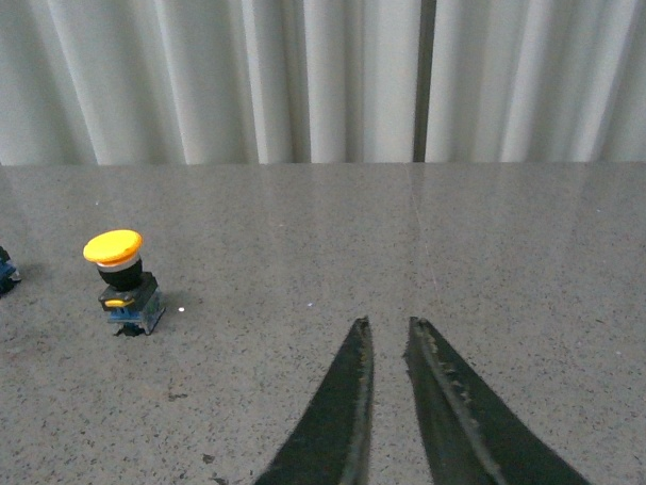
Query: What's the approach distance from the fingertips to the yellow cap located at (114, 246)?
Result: 0.179 metres
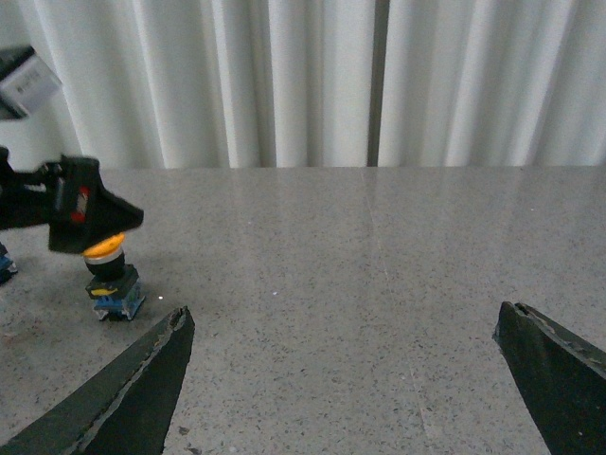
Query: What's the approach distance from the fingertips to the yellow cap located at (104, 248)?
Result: 0.173 metres
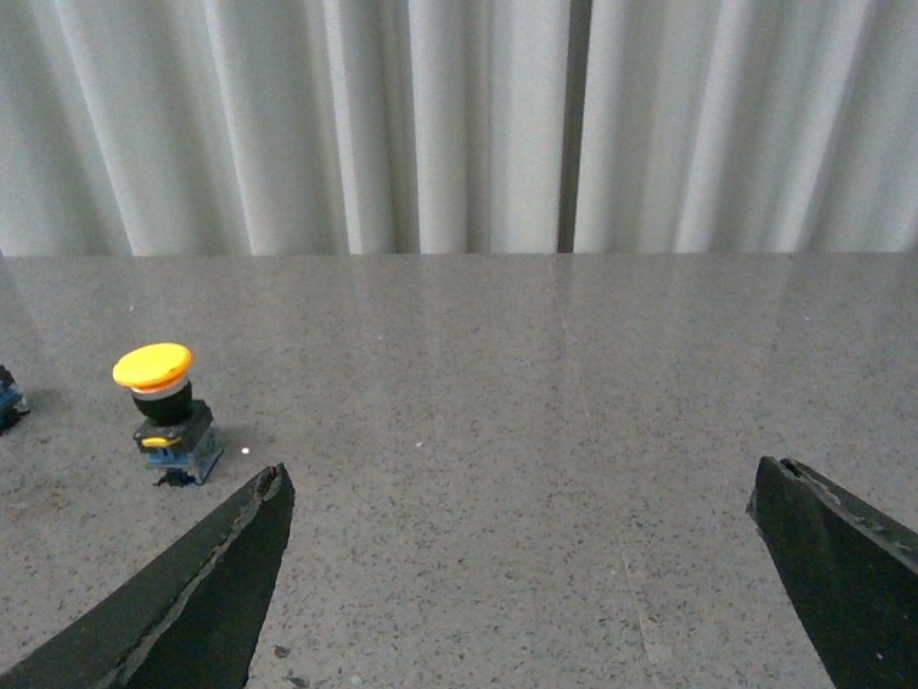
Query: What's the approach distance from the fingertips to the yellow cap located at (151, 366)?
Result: 0.179 metres
